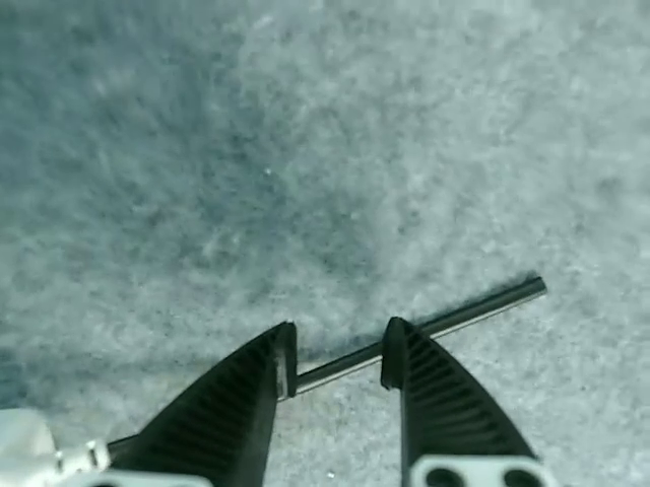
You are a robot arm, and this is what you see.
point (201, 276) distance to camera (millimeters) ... 128
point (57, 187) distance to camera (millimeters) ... 118
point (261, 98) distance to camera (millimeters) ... 116
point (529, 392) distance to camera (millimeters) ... 150
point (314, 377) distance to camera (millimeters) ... 141
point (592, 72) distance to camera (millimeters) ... 123
